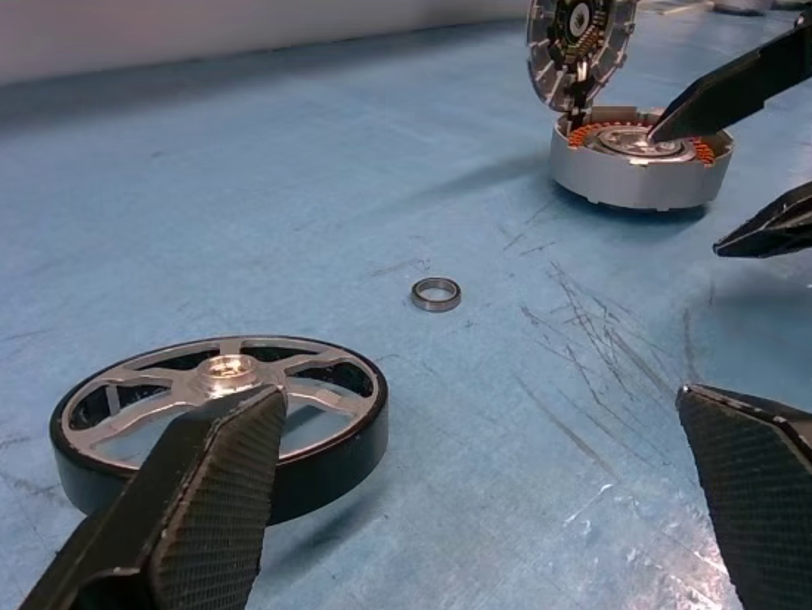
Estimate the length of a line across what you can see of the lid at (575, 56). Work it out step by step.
Physical span ≈ 5.5 cm
Endpoints: (529, 56), (625, 56)
Span in pixels = 625 - 529 = 96 px
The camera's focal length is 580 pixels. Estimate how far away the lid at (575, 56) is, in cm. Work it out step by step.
Depth = focal length · physical span / span in pixels = 580 · 5.5 / 96 = 33.2 cm
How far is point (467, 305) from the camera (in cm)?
23.3
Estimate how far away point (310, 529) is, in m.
0.148
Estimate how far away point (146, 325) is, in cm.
21.4
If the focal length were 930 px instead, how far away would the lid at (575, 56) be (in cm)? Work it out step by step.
Depth = focal length · physical span / span in pixels = 930 · 5.5 / 96 = 53.3 cm
